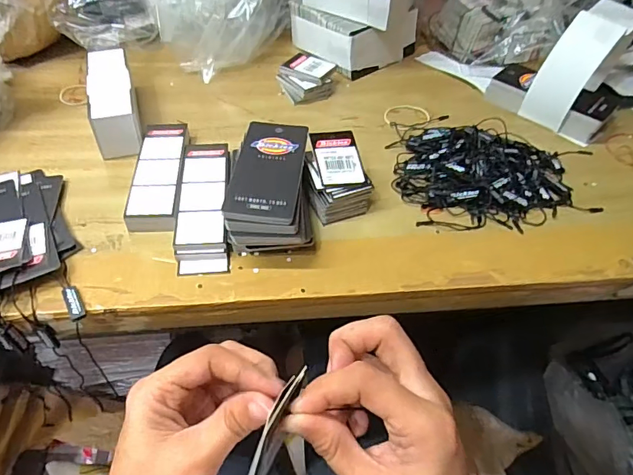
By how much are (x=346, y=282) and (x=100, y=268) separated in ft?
0.584

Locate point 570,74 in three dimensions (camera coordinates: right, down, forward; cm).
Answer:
(23.2, -15.1, 43.6)

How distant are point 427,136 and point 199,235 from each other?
22.7 cm

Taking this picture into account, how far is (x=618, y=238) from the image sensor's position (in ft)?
1.224

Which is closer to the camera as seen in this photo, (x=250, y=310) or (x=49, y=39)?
(x=250, y=310)

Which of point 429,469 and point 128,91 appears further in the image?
point 128,91

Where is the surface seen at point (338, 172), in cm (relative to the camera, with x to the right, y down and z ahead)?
(1.6, -5.1, 35.5)

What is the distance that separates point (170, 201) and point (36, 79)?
270 mm

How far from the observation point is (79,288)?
0.299 m

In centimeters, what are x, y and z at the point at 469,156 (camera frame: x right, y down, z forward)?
(13.0, -6.9, 39.9)

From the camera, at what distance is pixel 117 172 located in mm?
387

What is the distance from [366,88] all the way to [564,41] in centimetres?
18.6

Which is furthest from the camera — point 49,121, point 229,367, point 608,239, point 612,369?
point 612,369

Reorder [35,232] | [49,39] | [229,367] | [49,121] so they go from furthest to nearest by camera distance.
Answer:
[49,39] > [49,121] > [35,232] > [229,367]

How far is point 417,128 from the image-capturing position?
1.488 ft

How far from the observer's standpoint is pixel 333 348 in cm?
21.8

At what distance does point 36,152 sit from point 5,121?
0.220ft

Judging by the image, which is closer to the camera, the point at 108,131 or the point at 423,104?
the point at 108,131

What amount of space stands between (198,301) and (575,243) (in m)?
0.290

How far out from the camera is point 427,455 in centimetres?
18.8

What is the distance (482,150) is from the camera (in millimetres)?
401

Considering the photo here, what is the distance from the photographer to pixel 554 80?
445 millimetres

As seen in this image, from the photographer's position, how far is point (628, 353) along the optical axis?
0.821 metres
